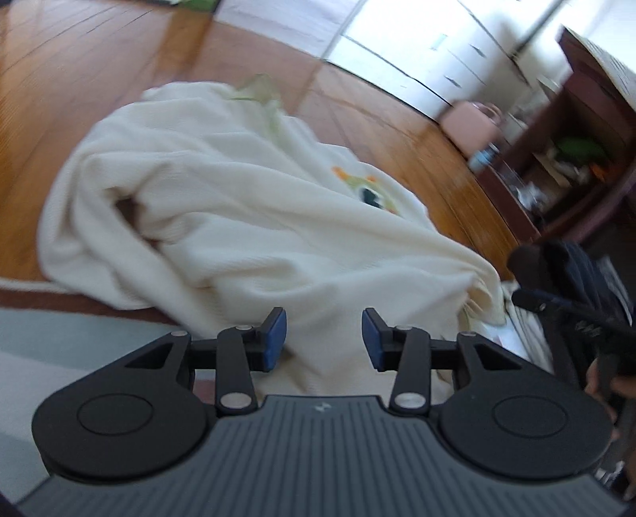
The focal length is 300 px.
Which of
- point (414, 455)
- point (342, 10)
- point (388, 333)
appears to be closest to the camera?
point (414, 455)

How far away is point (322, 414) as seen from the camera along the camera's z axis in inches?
2.38

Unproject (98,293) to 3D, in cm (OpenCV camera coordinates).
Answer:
(-16.7, 2.5, 17.4)

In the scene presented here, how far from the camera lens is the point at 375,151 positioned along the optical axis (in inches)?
24.99

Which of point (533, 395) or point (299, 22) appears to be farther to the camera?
point (299, 22)

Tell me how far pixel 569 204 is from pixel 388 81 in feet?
2.89

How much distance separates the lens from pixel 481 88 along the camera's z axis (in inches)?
44.73

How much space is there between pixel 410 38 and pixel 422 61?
131mm

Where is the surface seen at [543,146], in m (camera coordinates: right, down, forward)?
(0.877, -0.446, 0.864)

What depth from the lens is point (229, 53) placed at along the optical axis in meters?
0.60

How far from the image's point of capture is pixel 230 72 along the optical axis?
53.1cm

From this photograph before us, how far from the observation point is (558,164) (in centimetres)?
83.6

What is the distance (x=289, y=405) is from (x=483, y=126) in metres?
1.32

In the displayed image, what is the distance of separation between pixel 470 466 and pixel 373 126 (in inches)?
32.19

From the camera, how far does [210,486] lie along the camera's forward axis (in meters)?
0.04

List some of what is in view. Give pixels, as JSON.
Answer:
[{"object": "crumpled cream knit garment", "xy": [223, 207]}]

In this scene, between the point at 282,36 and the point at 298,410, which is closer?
the point at 298,410

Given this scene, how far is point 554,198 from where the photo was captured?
0.84 m
